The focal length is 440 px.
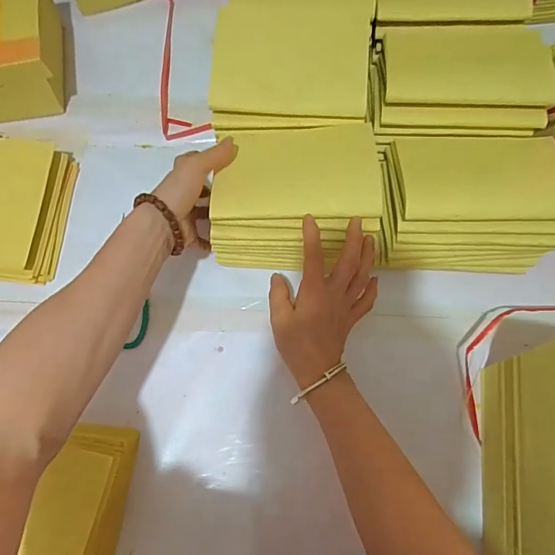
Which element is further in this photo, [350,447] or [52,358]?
[350,447]

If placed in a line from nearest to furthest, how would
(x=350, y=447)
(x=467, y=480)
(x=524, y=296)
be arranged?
(x=350, y=447)
(x=467, y=480)
(x=524, y=296)

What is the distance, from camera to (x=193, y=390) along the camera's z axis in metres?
0.461

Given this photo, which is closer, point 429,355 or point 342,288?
point 342,288

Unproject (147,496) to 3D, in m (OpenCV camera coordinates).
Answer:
(-0.126, 0.211, 0.422)

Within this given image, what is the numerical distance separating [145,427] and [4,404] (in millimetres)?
198

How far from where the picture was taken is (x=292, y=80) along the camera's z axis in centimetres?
44.9

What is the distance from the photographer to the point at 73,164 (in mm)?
548

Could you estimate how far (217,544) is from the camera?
0.407m

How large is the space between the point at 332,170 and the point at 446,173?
0.110 m

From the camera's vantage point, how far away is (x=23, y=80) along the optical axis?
1.713ft

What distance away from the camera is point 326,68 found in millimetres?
444

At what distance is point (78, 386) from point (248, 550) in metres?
0.233

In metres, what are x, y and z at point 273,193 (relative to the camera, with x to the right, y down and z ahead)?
(-0.004, -0.082, 0.425)

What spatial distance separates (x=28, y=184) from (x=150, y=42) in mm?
275

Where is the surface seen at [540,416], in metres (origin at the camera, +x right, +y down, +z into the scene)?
(0.206, 0.109, 0.341)

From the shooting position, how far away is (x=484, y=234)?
412 millimetres

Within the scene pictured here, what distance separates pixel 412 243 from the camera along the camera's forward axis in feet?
1.398

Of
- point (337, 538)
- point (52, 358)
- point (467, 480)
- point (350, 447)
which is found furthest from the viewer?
point (467, 480)

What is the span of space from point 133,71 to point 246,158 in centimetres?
28.5

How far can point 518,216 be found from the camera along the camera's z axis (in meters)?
0.392

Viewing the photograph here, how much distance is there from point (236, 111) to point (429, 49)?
22.6 centimetres

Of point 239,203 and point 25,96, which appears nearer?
point 239,203
